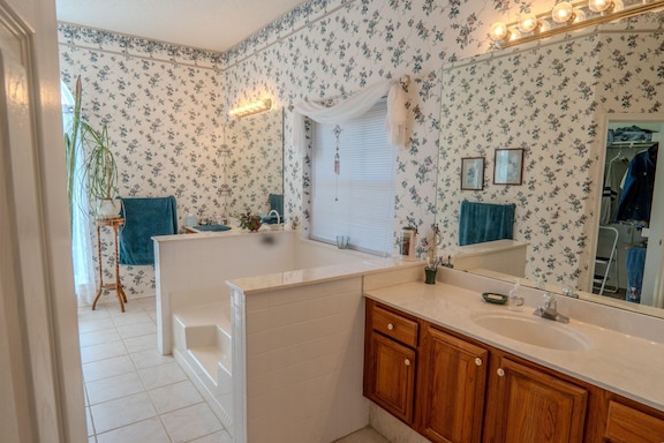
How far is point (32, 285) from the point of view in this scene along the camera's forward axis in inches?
17.2

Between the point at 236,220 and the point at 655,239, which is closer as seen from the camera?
the point at 655,239

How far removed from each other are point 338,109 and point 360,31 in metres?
0.56

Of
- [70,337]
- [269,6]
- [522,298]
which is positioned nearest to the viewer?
[70,337]

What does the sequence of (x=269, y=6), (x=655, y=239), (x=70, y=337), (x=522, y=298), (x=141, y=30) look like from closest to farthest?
1. (x=70, y=337)
2. (x=655, y=239)
3. (x=522, y=298)
4. (x=269, y=6)
5. (x=141, y=30)

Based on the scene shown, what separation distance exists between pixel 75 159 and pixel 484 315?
13.3 ft

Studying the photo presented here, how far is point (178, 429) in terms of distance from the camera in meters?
2.32

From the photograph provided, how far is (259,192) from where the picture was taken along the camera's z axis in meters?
4.29

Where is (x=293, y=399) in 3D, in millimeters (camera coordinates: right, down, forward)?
(-203, 932, 2071)

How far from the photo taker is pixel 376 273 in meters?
2.30

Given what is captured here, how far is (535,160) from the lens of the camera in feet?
6.63

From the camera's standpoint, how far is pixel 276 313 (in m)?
1.96

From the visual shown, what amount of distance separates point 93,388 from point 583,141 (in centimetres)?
328

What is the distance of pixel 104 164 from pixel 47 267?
4275 millimetres

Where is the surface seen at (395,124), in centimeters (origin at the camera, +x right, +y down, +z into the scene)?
(42, -63, 264)

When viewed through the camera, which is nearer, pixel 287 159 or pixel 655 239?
pixel 655 239

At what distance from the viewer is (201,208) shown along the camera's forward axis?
4.95m

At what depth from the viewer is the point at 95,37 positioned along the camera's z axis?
162 inches

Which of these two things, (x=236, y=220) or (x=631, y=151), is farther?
(x=236, y=220)

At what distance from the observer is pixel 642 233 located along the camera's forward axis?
1702 mm

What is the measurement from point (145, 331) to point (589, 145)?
12.1 ft

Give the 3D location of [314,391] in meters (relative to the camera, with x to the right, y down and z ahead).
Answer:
(-0.10, 0.92, 2.15)

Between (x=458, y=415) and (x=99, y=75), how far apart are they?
4.54 m
